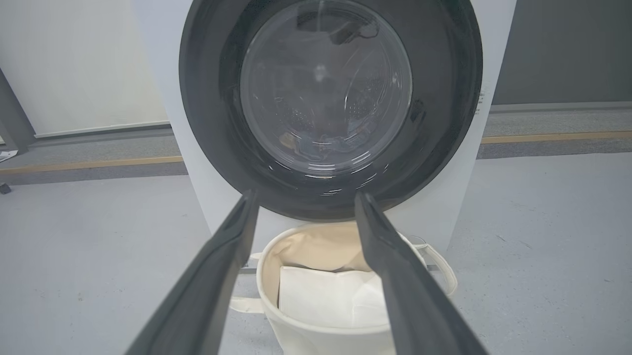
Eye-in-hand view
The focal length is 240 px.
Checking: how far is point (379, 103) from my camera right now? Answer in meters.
The camera is 0.45 m from point (379, 103).
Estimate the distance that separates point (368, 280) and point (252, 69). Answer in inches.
My estimate is 20 in.
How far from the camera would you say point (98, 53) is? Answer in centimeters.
126 cm from the camera.
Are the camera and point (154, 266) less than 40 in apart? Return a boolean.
True
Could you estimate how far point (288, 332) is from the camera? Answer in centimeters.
That's 38 cm.
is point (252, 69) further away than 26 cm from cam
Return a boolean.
True
